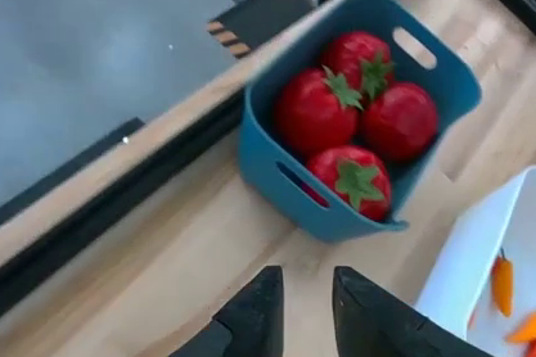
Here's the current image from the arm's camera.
Sweeping your eyes across from the right edge, would the orange carrot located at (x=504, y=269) be seen before or after the midpoint? -> before
Which vertical edge of the frame is not the closest one to the orange carrot, right or left? -> left
